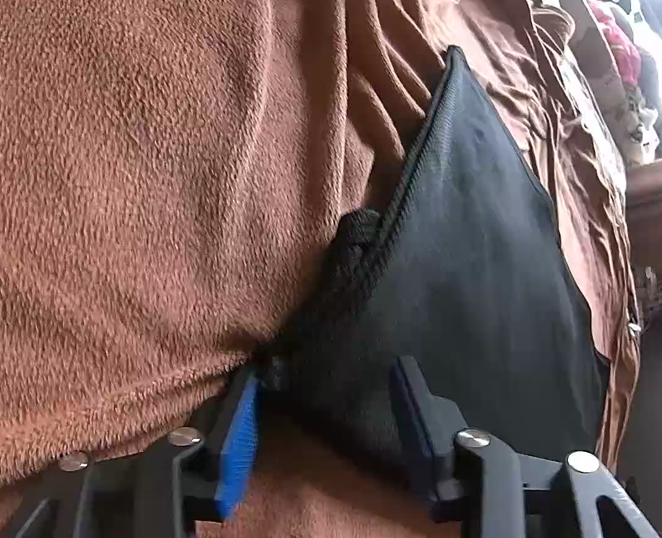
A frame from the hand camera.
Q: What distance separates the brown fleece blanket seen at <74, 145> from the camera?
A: 3.1 inches
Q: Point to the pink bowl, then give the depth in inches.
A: No pink bowl in view, so I can't say.
